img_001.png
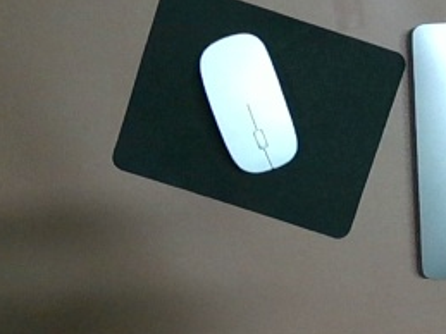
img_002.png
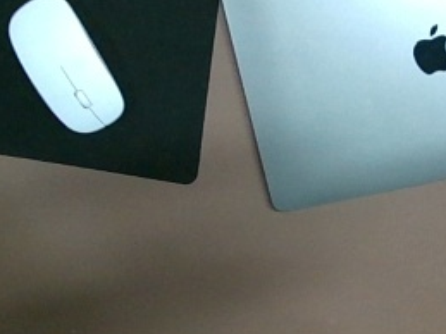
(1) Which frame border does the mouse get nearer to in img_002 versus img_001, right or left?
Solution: Left
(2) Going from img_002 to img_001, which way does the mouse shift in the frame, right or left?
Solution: Right
